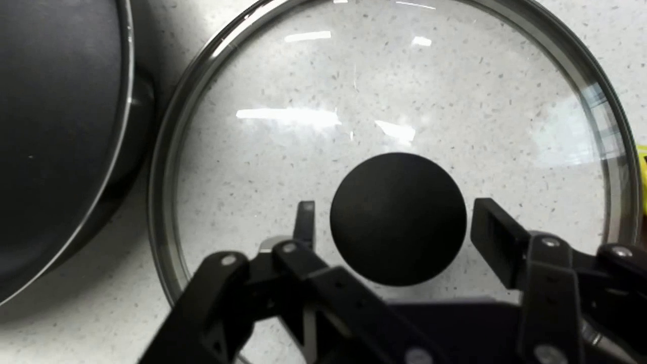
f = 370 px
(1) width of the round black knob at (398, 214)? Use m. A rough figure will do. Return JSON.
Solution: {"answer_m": 0.06}
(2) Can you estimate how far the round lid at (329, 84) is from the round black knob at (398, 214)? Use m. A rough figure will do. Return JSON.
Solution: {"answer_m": 0.10}
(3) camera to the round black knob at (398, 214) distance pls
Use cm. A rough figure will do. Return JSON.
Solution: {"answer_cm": 16}
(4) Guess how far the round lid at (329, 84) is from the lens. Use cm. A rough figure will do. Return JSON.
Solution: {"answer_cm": 22}
